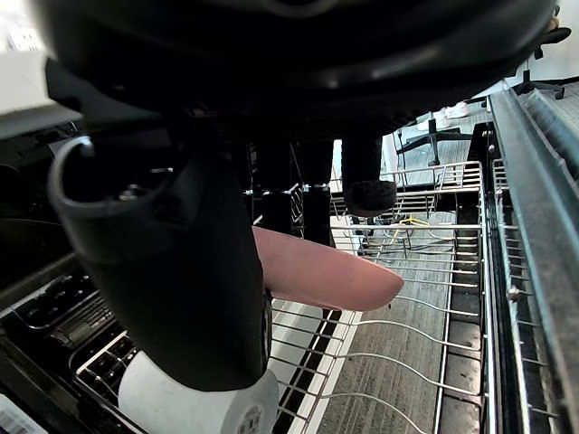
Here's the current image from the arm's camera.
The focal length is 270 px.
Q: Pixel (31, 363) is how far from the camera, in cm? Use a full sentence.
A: Pixel (31, 363) is at a depth of 25.2 cm.
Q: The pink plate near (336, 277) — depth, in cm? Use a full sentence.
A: The distance from the camera to the pink plate near (336, 277) is 11.0 cm.
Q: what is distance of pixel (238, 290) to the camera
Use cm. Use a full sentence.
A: From where the picture was taken, pixel (238, 290) is about 7.0 cm away.
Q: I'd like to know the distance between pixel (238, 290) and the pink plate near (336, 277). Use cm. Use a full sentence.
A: Measured in 3D, the distance from pixel (238, 290) to the pink plate near (336, 277) is 5.1 cm.
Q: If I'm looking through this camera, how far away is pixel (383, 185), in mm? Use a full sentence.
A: The z-distance from the camera to pixel (383, 185) is 123 mm.
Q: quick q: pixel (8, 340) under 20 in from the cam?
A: yes
